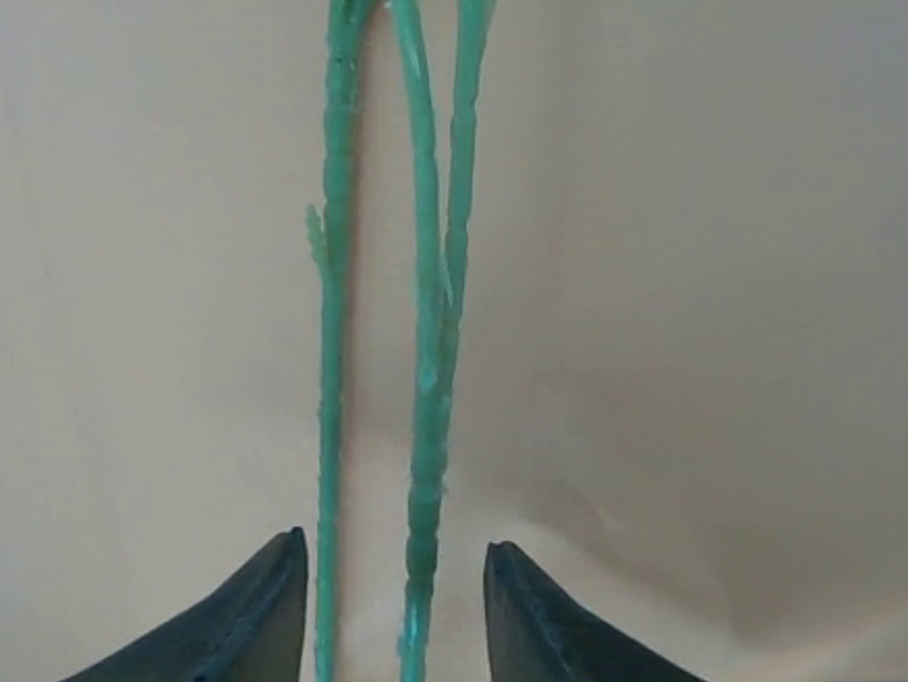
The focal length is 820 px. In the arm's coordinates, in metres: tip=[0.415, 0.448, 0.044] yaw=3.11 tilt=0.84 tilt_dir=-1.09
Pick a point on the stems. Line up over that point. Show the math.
Stems: at (421, 374)
Going straight down, the gripper lands at: (447, 530)
Error right in the image ≈ -0.006 m
Error up in the image ≈ 0.032 m
Image right, in the arm's axes = (cos(yaw), sin(yaw)) = (cos(3.11), sin(3.11)) = (-1.000, 0.032)
Image up, in the arm's axes = (-sin(yaw), cos(yaw)) = (-0.032, -1.000)
Move = error right × image right + error up × image up = -0.006 × (-1.000, 0.032) + 0.032 × (-0.032, -1.000) = (0.005, -0.032) m
Goal = tip + move = (0.415, 0.448) + (0.005, -0.032) = (0.420, 0.416) m
Length of the move = √(0.005² + (-0.032)²) = 0.032 m
Lined up before moving (within 0.02 m)? 0.032 ≥ 0.02, so no
